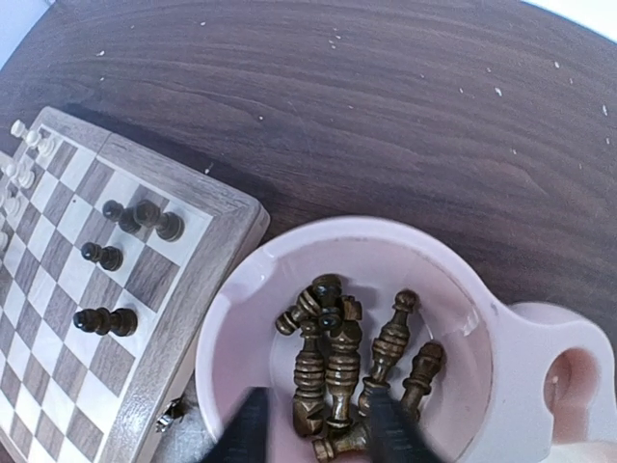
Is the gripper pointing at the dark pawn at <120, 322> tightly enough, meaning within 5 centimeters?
Nope.
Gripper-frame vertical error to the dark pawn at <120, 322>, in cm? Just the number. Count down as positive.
2.2
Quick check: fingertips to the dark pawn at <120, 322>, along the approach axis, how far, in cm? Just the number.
5.7
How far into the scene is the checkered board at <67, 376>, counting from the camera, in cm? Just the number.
16.0
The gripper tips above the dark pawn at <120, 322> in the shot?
Nope.
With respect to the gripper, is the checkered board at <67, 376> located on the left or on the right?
left
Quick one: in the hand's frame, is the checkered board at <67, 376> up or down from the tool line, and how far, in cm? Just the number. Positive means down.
6.8
